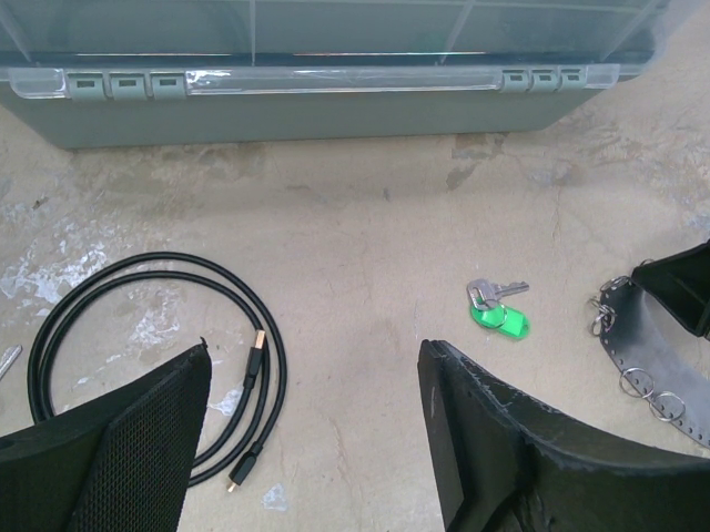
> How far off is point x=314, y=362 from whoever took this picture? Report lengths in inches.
It's roughly 13.3 in from the lens.
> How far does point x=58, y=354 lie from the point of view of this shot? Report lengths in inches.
The camera is 12.1 in from point x=58, y=354.
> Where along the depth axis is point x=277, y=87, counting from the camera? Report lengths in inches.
10.3 in.
